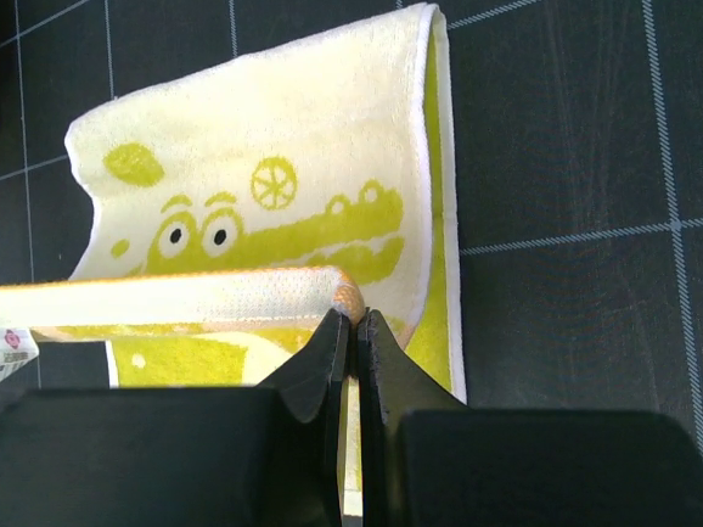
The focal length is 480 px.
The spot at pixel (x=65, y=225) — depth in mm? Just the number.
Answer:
356
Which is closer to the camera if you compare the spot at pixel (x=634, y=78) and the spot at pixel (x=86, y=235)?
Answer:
spot at pixel (x=634, y=78)
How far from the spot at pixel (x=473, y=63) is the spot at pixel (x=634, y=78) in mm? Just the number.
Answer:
68
